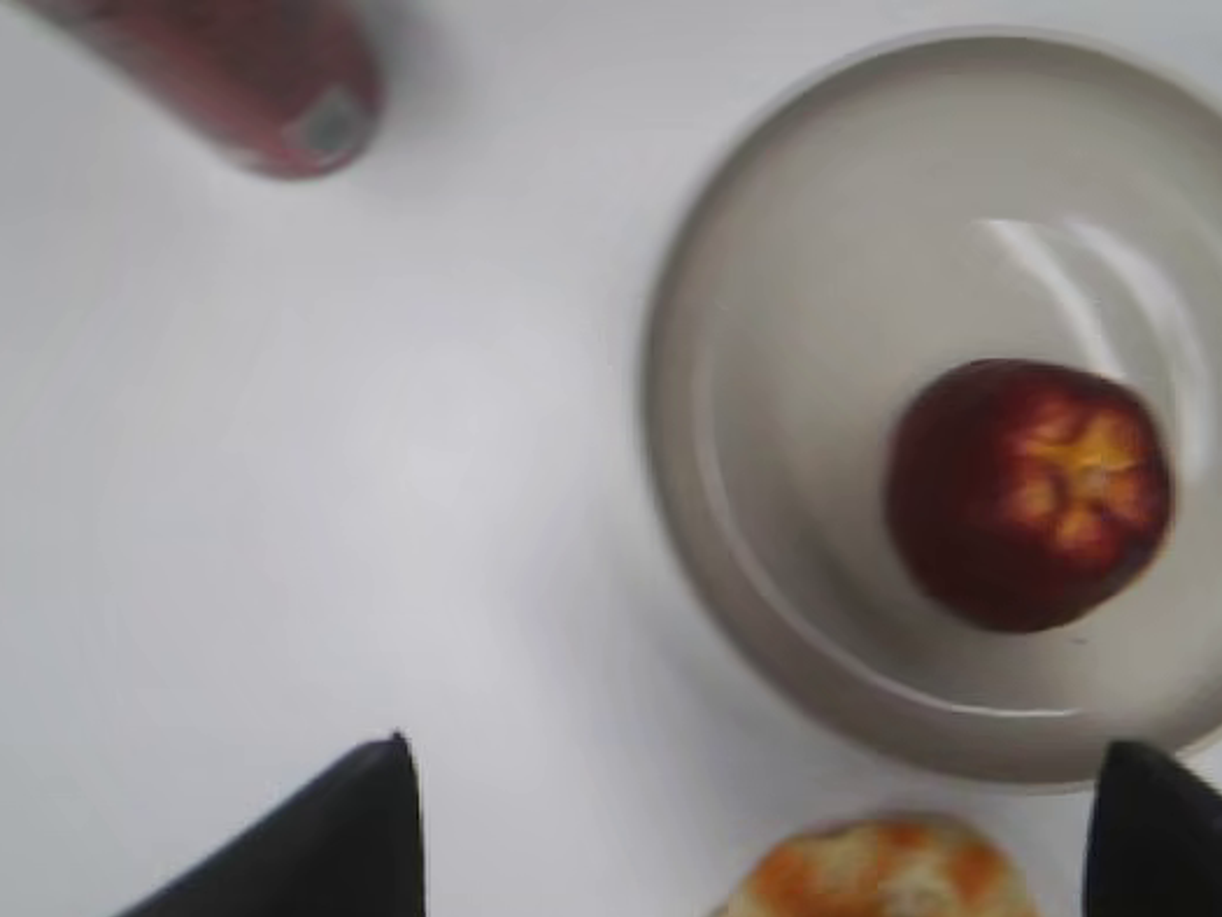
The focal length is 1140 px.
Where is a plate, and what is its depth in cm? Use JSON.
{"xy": [752, 352], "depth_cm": 34.9}
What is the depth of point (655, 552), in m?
0.35
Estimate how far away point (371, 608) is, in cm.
34.5
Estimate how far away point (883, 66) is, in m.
0.33
